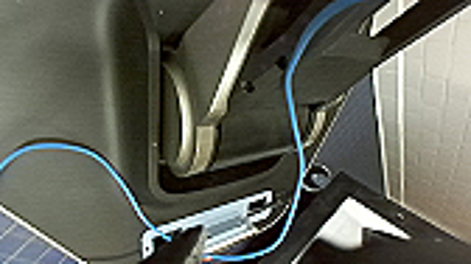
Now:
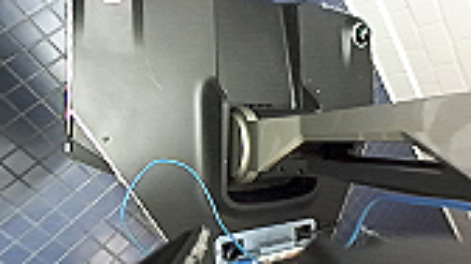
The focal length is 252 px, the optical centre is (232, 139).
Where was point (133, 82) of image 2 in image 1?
out of view
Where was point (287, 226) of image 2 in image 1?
[239, 203]
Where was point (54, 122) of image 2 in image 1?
out of view
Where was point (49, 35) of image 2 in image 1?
out of view
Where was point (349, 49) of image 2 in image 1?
out of view
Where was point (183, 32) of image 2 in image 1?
out of view
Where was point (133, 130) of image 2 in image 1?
out of view
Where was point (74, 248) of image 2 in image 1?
out of view
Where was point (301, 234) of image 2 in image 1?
[253, 209]
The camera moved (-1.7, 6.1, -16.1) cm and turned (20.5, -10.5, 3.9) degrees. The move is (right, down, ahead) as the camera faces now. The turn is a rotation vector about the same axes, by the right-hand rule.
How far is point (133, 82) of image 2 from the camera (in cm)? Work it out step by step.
Match in image 1: out of view, so can't triangulate
Depth by eye ≈ 38.8 cm
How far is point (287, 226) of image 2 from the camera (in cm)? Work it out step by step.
Match in image 1: (239, 203)
Lens distortion: small
Without the rotation = (239, 203) rotated by (-20.5, 10.5, -3.9) degrees = (301, 315)
Disparity in y = 315 - 226 = 89 px
Pixels from centre = 315 - 139 = 176 px
Depth = (focal length * move down - pixels from centre * move ahead) / disparity = (252 * 6.1 - 176 * (-16.1)) / 89 = (1537.2 - (-2833.6)) / 89 = 4370.8 / 89 = 49.1 cm
